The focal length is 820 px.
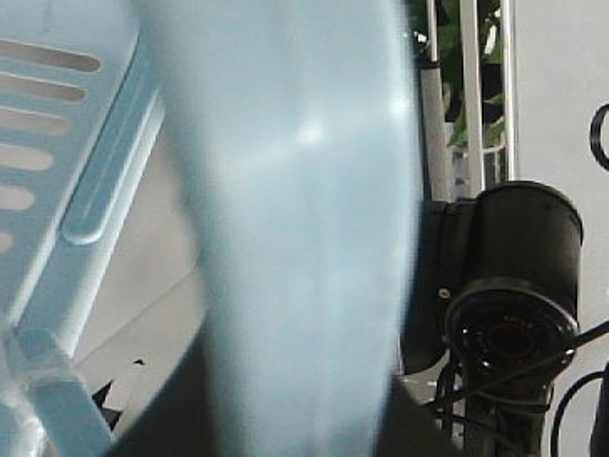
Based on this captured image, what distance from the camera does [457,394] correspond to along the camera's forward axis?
1.442 ft

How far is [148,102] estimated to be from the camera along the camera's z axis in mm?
304

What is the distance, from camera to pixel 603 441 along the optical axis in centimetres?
42.3

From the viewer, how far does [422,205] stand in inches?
17.44

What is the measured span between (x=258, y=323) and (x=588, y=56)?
112.2 centimetres

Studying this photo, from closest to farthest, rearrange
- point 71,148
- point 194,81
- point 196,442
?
point 194,81 < point 196,442 < point 71,148

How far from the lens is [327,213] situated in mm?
60

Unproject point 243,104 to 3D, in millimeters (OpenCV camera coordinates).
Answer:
(-4, -8, 56)

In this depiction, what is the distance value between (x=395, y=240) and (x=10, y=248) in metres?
0.217

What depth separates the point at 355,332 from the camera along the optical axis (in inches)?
2.64

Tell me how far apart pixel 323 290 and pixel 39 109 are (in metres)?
0.264

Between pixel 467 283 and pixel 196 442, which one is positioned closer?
pixel 196 442

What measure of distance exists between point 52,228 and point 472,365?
0.243 meters

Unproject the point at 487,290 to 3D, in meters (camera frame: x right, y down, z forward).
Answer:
(0.089, 0.030, 0.411)

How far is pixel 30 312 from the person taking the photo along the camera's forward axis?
24.5 centimetres

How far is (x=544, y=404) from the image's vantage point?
430mm

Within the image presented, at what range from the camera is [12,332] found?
0.239 m

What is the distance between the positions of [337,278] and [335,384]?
1.1 centimetres

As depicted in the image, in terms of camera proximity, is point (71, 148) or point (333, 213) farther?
point (71, 148)

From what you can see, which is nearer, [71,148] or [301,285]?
[301,285]

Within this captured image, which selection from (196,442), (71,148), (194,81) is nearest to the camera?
(194,81)

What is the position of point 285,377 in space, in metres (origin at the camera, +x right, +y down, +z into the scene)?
(-0.002, 0.012, 0.067)

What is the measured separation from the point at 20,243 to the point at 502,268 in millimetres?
244
